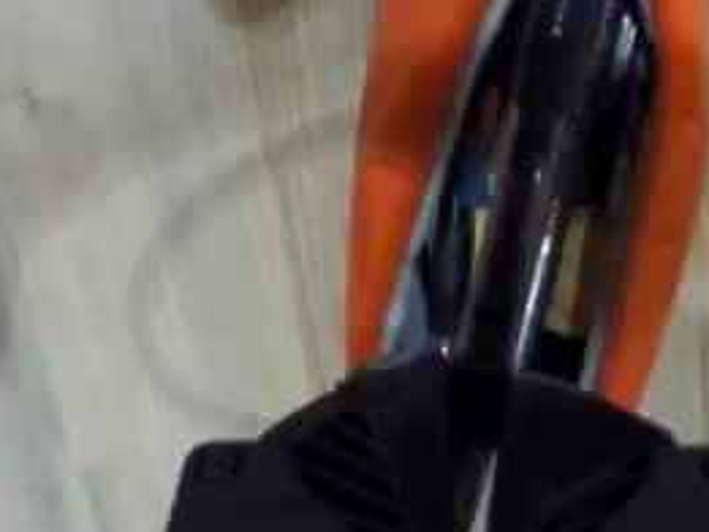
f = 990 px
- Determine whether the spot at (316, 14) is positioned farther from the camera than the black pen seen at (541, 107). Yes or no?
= Yes.
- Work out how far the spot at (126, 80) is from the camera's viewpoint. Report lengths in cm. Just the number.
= 33.9
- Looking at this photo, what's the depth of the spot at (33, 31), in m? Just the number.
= 0.340
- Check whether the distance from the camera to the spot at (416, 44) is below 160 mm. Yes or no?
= No.
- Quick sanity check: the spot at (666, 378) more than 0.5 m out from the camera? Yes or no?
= No.
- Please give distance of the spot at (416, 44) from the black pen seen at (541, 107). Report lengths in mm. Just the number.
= 63
